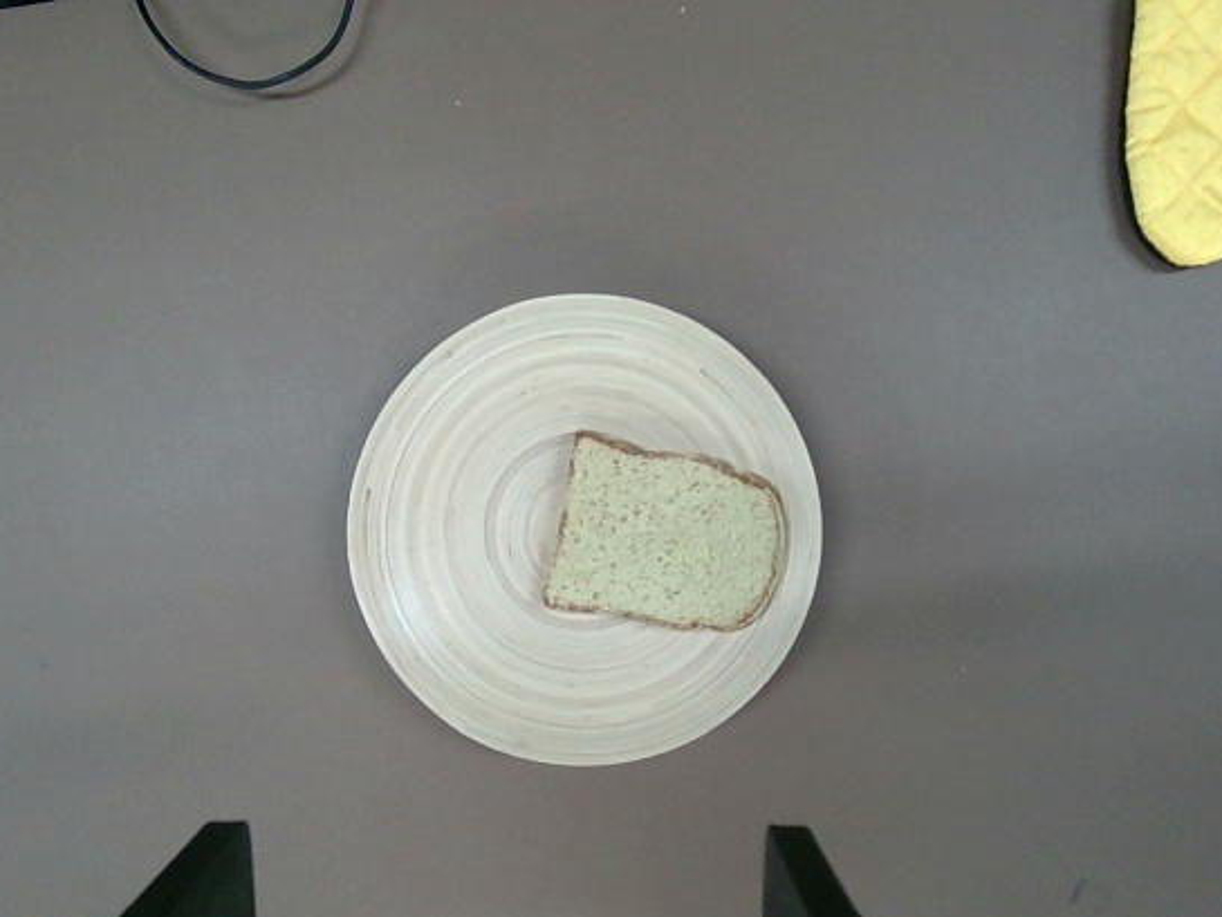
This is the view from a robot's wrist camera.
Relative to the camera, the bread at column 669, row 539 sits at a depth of 55 centimetres.
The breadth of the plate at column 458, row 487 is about 30 centimetres.
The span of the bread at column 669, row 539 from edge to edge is 14 centimetres.
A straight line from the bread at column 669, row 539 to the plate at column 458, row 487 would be 14 centimetres long.
